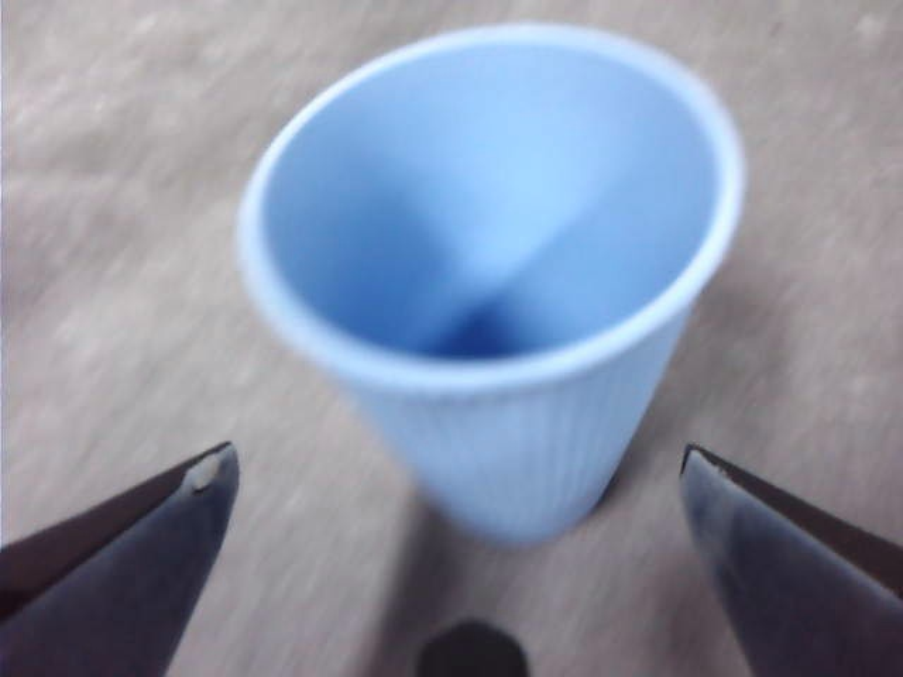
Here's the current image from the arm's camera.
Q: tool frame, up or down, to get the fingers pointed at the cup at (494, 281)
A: Go up.
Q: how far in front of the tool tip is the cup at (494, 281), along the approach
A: Estimated 1.7 inches.
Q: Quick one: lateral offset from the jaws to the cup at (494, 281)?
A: It comes to 0.3 inches right.
